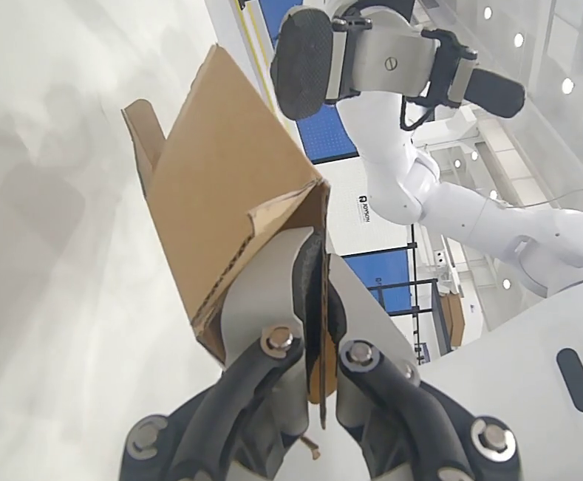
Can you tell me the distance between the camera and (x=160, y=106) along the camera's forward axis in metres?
0.39

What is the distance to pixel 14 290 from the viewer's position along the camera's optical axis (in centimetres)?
20.7

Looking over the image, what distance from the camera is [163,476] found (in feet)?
0.22

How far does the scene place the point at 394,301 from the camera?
341.3 centimetres

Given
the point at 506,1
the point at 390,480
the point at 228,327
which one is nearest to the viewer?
the point at 390,480

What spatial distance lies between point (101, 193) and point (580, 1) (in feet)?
18.93

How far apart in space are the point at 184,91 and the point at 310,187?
1.302 ft

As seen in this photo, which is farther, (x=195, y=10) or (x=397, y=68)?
(x=195, y=10)

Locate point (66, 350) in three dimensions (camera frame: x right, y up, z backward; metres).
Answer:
(-0.146, -0.071, -0.234)

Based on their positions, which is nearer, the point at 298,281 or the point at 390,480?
the point at 390,480

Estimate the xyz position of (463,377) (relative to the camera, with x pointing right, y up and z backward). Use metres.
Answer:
(0.223, -0.177, -0.429)

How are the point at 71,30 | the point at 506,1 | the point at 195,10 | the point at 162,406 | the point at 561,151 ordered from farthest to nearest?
the point at 506,1 > the point at 561,151 > the point at 195,10 > the point at 162,406 > the point at 71,30

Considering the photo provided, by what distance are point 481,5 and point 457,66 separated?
292.82 inches

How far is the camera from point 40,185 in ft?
0.77

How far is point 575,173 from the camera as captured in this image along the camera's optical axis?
14.107 feet

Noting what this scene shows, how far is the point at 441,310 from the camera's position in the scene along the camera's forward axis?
198.0 centimetres

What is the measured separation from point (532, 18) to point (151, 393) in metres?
6.47

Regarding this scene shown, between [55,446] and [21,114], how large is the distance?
20.4 centimetres

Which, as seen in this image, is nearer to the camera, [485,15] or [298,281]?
[298,281]

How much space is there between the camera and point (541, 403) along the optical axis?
0.34 metres

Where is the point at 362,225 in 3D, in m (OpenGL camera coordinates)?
(0.795, 0.165, -3.940)

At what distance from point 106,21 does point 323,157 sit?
3.28 metres

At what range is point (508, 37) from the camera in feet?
17.20
